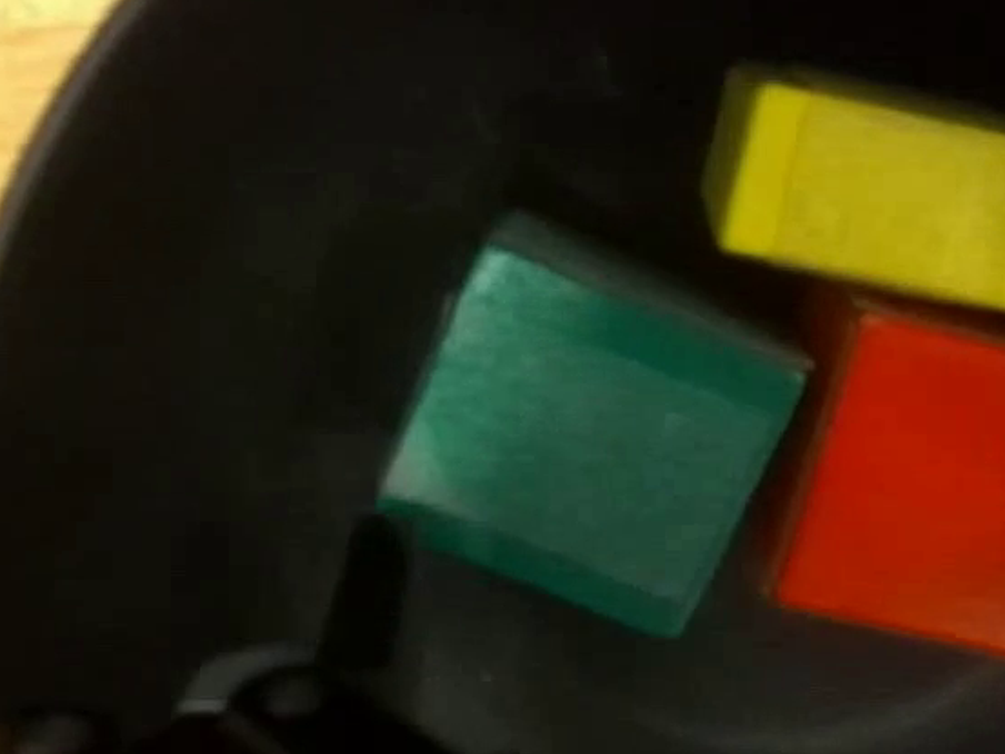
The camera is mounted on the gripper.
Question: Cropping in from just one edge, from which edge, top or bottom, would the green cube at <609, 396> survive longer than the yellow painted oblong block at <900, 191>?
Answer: Top

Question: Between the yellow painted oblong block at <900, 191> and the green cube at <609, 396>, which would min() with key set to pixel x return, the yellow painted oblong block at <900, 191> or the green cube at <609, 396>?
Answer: The green cube

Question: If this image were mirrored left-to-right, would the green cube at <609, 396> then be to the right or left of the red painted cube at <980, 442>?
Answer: Right

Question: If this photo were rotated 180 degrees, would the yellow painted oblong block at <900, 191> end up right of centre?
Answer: No

